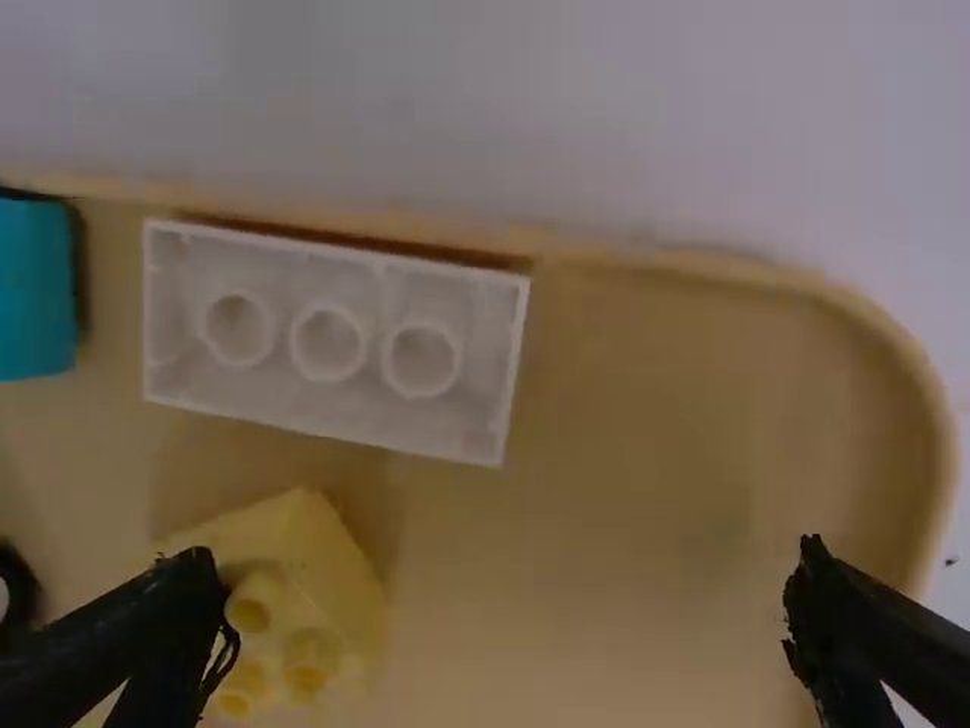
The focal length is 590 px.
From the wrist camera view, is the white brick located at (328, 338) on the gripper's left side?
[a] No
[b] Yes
b
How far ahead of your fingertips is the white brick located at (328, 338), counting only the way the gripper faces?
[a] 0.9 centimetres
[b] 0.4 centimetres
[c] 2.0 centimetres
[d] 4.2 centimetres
c
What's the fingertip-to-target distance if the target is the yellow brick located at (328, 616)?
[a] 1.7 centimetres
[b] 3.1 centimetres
b
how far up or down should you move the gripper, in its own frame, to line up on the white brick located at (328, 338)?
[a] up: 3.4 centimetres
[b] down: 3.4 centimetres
a
